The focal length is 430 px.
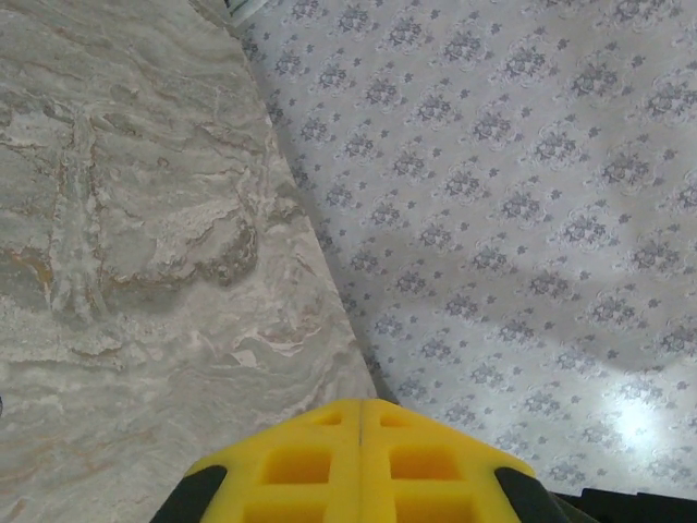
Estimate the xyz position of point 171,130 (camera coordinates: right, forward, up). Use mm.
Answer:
(-210, 490, 152)

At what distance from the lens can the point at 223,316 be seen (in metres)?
0.475

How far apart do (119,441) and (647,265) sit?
0.617 metres

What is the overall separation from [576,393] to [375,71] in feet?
1.838

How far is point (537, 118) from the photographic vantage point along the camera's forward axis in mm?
561

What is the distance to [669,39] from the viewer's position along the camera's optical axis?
0.486 meters

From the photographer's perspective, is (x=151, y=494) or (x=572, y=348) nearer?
(x=151, y=494)

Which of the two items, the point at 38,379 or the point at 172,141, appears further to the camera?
the point at 172,141

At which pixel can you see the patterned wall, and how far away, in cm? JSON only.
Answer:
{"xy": [523, 218], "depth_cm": 59.5}

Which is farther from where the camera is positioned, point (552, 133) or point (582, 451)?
point (582, 451)

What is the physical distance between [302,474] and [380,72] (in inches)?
25.68

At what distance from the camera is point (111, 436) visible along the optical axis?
13.45 inches

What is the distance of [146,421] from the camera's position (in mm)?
369

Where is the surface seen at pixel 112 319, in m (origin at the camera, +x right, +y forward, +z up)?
(-0.210, 0.370, -0.050)

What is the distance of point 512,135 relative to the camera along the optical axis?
1.900ft

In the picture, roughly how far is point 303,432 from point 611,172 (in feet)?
1.938

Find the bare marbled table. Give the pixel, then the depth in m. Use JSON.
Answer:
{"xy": [131, 272], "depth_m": 0.397}

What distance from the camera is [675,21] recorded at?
18.94 inches

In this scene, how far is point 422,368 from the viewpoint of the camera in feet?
2.334
